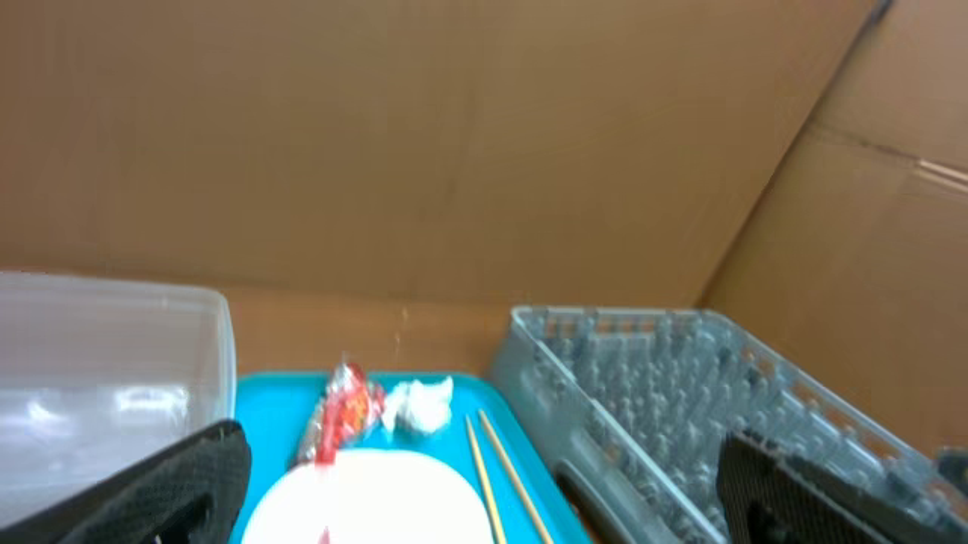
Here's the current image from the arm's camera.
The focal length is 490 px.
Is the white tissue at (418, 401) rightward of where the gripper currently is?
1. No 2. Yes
1. No
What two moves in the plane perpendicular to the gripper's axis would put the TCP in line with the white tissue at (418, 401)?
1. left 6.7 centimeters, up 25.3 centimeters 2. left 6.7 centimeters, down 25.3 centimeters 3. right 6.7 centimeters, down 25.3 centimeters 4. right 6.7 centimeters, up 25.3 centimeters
2. left 6.7 centimeters, down 25.3 centimeters
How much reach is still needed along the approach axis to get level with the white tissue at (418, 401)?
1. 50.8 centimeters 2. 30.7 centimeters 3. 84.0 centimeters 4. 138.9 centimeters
2. 30.7 centimeters
